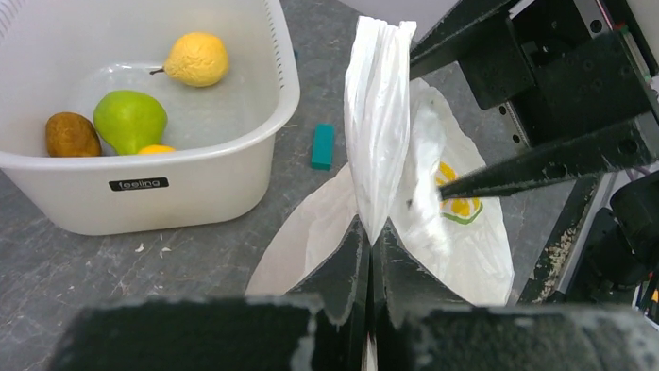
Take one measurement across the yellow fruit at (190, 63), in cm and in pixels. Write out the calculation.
Actual span ~ 7.2 cm
Opposite edges: (185, 83), (200, 32)
Span in pixels = sqrt((200 - 185)**2 + (83 - 32)**2) = 53 px
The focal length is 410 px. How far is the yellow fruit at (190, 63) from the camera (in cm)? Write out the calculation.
Distance from the camera = focal length * actual span / span in pixels = 410 * 7.2 / 53 = 55.7 cm
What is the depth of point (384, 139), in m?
0.11
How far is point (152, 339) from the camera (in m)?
0.03
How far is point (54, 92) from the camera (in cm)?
47.8
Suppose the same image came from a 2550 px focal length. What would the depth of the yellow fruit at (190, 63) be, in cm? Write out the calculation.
Distance from the camera = focal length * actual span / span in pixels = 2550 * 7.2 / 53 = 346.4 cm
